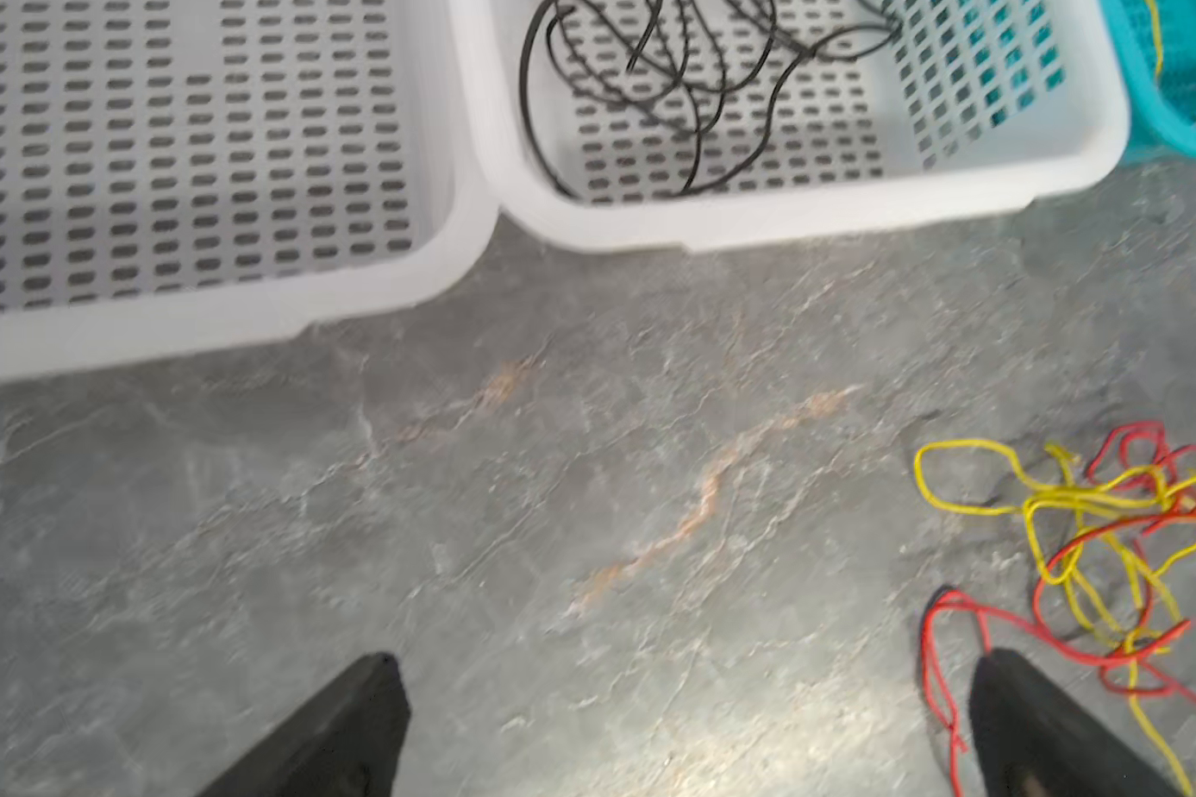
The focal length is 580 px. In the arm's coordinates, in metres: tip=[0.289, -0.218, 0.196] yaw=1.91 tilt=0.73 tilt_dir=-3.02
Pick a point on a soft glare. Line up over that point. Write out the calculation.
Soft glare: at (689, 745)
Where the gripper would land: (594, 580)
Gap right in the picture ≈ 0.045 m
Gap up in the picture ≈ -0.068 m
Picture right, in the arm's axes = (cos(yaw), sin(yaw)) = (cos(1.91), sin(1.91)) = (-0.333, 0.943)
Picture up, in the arm's axes = (-sin(yaw), cos(yaw)) = (-0.943, -0.333)
Move = gap right × picture right + gap up × picture up = 0.045 × (-0.333, 0.943) + (-0.068) × (-0.943, -0.333) = (0.049, 0.065) m
Goal = tip + move = (0.289, -0.218) + (0.049, 0.065) = (0.338, -0.153) m
Distance to move = √(0.049² + 0.065²) = 0.081 m
Lined up to begin with (within 0.02 m)? 0.081 ≥ 0.02, so no
